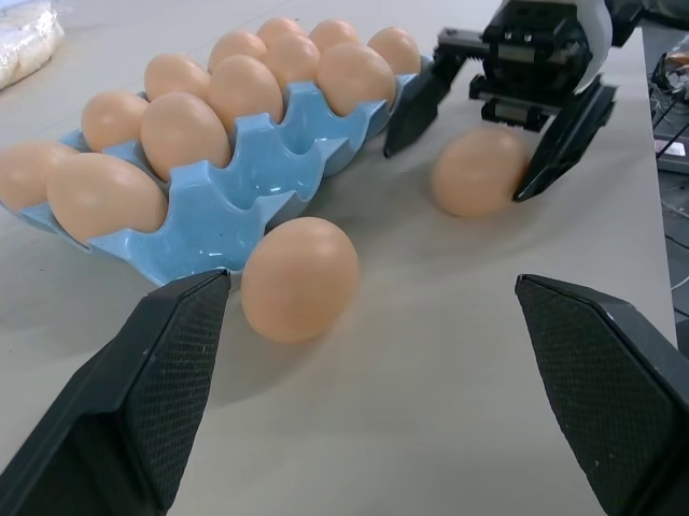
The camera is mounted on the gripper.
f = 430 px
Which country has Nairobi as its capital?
Nairobi is the capital of Kenya.

Find the real distance, not the image one, between point (340, 251) and point (633, 454). (Unit: cm) Just the number.
10.8

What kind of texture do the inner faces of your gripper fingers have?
A fine grid-like texture

Where along the depth axis is point (303, 381), counting from the camera? (Unit: cm) Just the number.
15.3

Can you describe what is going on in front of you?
A blue tray partly filled with brown eggs sits on a pale table, and another egg rests on the table between your black gripper fingers. At the upper right, a second black gripper is positioned around another egg. Some cables are visible off the table's edge on the right.

Which one is more distant from the lens: point (172, 454) or the point at pixel (299, 278)?
point at pixel (299, 278)

Which one is closer to the lens, point (399, 47) or point (340, 251), in this image?
point (340, 251)

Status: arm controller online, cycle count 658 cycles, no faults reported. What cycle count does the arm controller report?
The arm controller reports a count of 658 cycles.

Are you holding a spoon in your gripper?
No, there is no spoon in your gripper.

